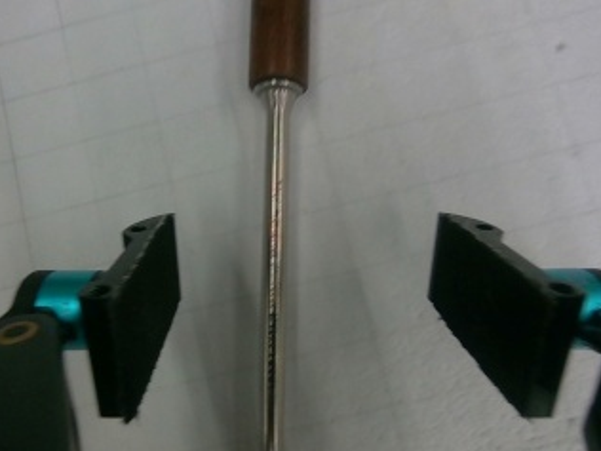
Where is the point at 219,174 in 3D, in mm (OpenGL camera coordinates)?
(-25, 16, -124)

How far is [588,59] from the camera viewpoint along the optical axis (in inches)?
5.13

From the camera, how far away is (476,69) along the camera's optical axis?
5.08 inches

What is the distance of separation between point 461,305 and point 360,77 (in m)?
0.075

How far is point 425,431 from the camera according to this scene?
119mm

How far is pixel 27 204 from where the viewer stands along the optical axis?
0.397 feet

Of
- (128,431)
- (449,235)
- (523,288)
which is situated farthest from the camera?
(128,431)

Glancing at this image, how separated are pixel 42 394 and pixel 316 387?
0.083 metres

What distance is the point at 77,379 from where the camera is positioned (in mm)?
100

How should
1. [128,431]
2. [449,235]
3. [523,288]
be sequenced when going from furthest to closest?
[128,431]
[449,235]
[523,288]

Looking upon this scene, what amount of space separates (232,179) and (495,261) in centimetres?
7.5

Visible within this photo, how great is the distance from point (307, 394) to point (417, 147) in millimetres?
79

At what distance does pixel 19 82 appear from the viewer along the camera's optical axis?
0.408 feet

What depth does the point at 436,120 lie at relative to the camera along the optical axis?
0.127 metres

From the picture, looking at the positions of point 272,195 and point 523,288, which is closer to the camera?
point 523,288

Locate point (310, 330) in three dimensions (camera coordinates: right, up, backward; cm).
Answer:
(0.3, -3.0, -12.0)

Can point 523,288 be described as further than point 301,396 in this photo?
No

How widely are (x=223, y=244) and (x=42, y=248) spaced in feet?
0.185

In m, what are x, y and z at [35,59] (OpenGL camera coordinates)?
(-0.086, 0.054, -0.125)

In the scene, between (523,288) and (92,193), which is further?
(92,193)

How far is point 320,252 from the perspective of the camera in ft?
0.403

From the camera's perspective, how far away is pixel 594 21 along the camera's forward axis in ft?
0.431

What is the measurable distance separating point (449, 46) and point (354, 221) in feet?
0.200
